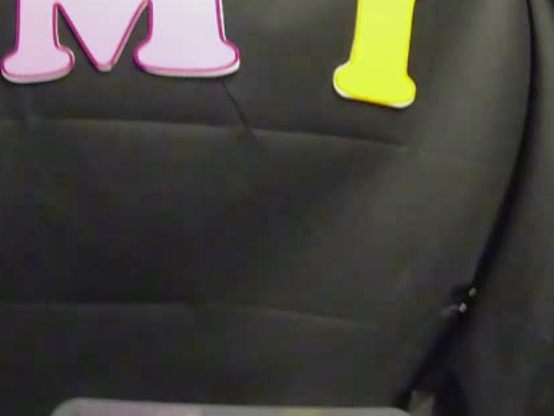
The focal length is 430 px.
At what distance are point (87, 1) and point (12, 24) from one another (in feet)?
0.37

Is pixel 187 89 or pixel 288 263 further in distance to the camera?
pixel 288 263

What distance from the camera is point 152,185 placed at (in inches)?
24.07

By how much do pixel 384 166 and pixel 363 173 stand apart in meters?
0.04

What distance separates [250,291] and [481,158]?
0.53m

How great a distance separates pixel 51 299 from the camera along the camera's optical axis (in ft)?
2.06

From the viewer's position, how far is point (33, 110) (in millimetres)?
524

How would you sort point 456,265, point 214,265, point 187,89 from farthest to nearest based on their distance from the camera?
1. point 456,265
2. point 214,265
3. point 187,89

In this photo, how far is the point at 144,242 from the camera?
0.64 meters

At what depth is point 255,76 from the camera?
597mm

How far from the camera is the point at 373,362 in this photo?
2.861ft

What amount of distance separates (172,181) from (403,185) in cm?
38.9

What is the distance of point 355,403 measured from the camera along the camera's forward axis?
0.92 meters

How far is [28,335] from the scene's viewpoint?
64.1 cm

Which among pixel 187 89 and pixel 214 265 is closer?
pixel 187 89

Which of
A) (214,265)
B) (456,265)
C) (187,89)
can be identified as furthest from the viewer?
(456,265)

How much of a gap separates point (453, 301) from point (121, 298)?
68.6cm

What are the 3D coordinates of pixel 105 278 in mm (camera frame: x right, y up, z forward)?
(-274, -129, 642)

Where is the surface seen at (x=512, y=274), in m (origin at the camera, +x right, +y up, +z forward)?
(0.490, -0.125, 0.759)

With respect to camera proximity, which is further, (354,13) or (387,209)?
(387,209)

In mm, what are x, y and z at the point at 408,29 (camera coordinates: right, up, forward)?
(242, 341, 633)

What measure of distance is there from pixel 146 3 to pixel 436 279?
754 mm

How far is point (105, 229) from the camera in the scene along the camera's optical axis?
0.61 meters
